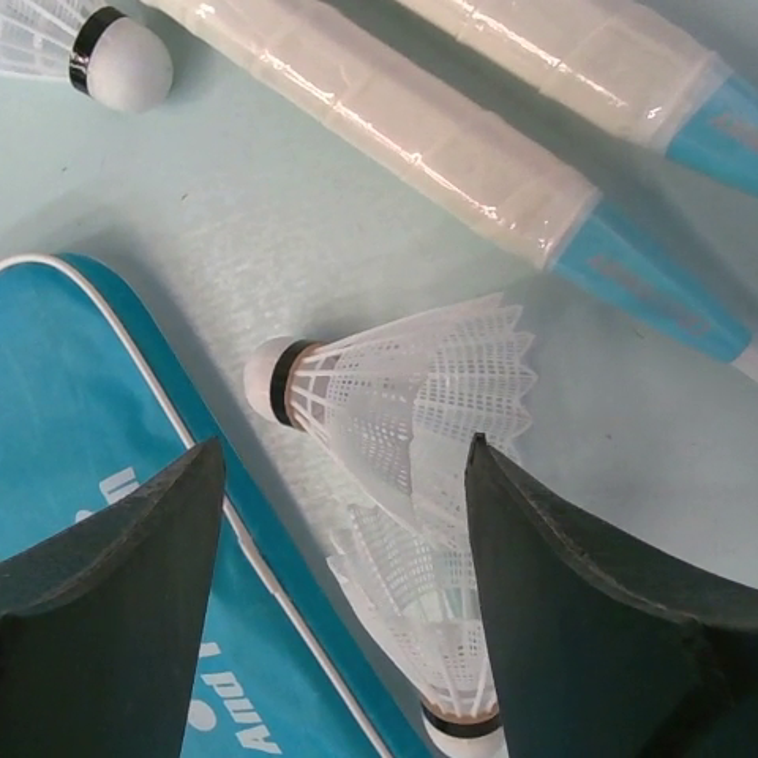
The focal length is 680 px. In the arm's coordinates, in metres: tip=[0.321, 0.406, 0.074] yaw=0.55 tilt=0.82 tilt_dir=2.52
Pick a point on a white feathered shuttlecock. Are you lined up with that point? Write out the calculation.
White feathered shuttlecock: pixel (392, 394)
Spot straight below the gripper: (418, 409)
Gap right in the picture ≈ -0.001 m
Gap up in the picture ≈ 0.009 m
Picture right, in the arm's axes = (cos(yaw), sin(yaw)) = (cos(0.55), sin(0.55)) = (0.853, 0.523)
Picture up, in the arm's axes = (-sin(yaw), cos(yaw)) = (-0.523, 0.853)
Move = gap right · picture right + gap up · picture up = -0.001 · (0.853, 0.523) + 0.009 · (-0.523, 0.853) = (-0.006, 0.007) m
Goal = tip + move = (0.321, 0.406) + (-0.006, 0.007) = (0.315, 0.413) m
Length of the move = √((-0.006)² + 0.007²) = 0.009 m
Lined up (within 0.02 m)? 0.009 < 0.02, so yes
